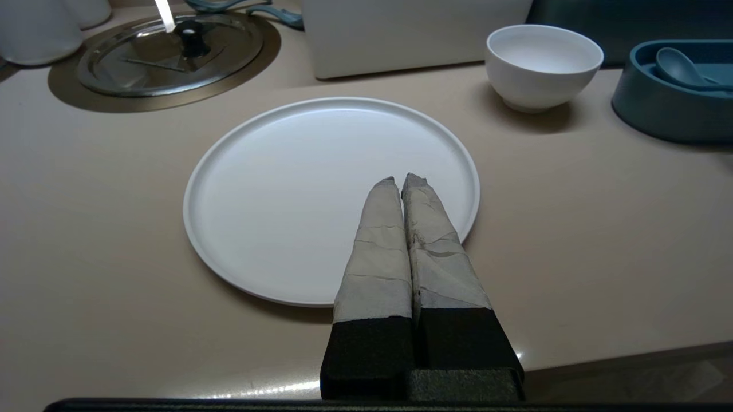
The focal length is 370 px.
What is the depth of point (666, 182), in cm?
33.2
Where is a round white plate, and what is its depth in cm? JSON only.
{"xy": [283, 178], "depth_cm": 33.6}
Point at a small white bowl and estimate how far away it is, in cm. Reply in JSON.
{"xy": [543, 59], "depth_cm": 42.3}
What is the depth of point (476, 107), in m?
0.42
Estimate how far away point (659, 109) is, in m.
0.36
